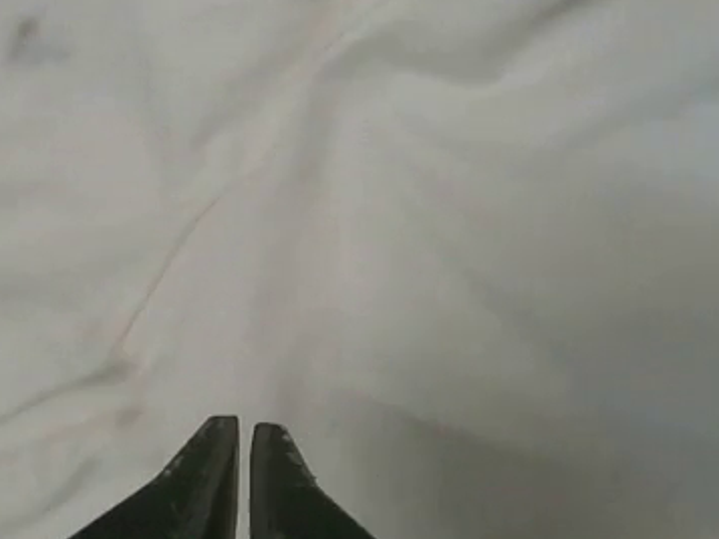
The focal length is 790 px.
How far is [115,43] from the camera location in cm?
24.2

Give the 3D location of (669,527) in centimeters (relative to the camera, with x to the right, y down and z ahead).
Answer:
(7.6, 6.4, 19.6)

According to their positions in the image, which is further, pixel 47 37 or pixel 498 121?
pixel 47 37

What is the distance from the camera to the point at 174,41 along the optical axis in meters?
0.234

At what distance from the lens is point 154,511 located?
9.4cm

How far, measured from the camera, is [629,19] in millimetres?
192

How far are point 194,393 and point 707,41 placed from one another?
6.50 inches

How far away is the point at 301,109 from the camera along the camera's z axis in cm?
22.2

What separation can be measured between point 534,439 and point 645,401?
0.094 ft

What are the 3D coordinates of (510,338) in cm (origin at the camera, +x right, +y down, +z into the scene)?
(3.8, 1.8, 20.7)

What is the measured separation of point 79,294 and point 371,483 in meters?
0.115

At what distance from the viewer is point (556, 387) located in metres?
0.204

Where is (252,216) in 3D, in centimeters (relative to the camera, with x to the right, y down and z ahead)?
(-3.1, -1.5, 23.0)

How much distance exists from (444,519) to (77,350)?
0.133m

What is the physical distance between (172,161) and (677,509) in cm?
16.8

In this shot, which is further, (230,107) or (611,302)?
(230,107)

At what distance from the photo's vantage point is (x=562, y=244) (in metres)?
0.201

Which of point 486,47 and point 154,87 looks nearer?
point 486,47

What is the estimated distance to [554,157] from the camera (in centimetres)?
20.0

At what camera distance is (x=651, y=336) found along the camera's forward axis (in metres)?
0.195

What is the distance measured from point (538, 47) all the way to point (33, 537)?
0.772 feet
